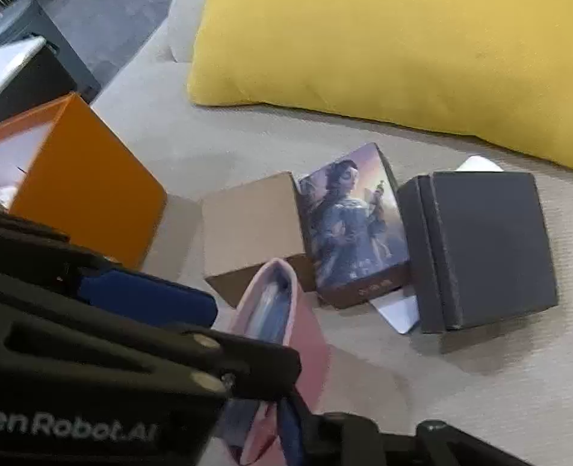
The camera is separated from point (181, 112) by 39.8 cm.
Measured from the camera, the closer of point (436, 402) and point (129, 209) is point (436, 402).
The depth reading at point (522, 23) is 22.1 cm.
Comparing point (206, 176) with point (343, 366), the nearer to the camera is point (343, 366).
